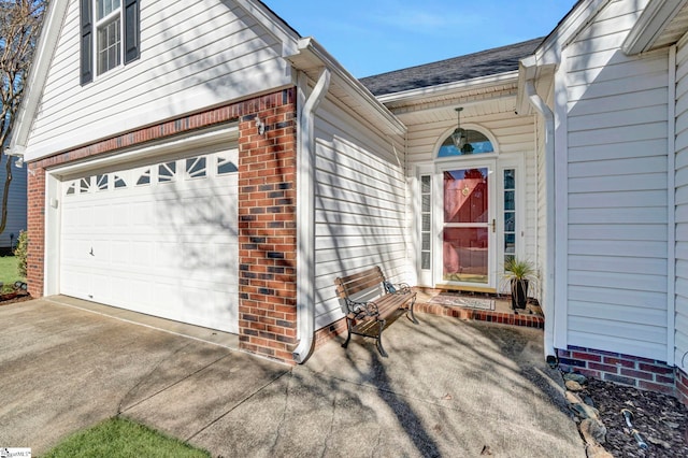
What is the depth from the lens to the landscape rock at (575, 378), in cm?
287.4
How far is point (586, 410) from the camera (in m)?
2.35
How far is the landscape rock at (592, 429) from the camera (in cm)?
212.1
